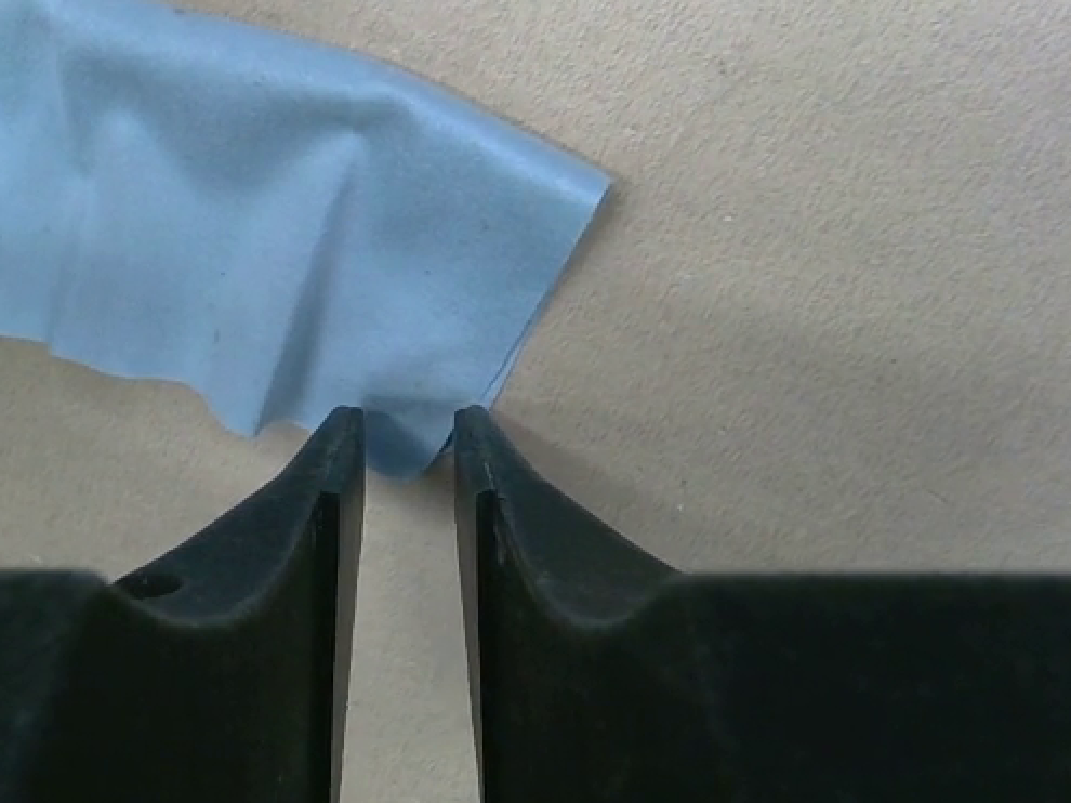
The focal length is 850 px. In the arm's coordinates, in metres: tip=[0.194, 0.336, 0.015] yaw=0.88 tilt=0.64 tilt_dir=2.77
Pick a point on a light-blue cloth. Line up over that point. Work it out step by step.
Light-blue cloth: pixel (236, 211)
Going straight down, the gripper lands at: (414, 419)
Error right in the image ≈ -0.031 m
Error up in the image ≈ 0.037 m
Image right, in the arm's axes = (cos(yaw), sin(yaw)) = (cos(0.88), sin(0.88)) = (0.637, 0.771)
Image up, in the arm's axes = (-sin(yaw), cos(yaw)) = (-0.771, 0.637)
Move = error right · image right + error up · image up = -0.031 · (0.637, 0.771) + 0.037 · (-0.771, 0.637) = (-0.048, 0.000) m
Target = tip + move = (0.194, 0.336) + (-0.048, 0.000) = (0.146, 0.336) m
Length of the move = √((-0.048)² + 0.000²) = 0.048 m
Lined up to begin with (within 0.02 m)? 0.048 ≥ 0.02, so no
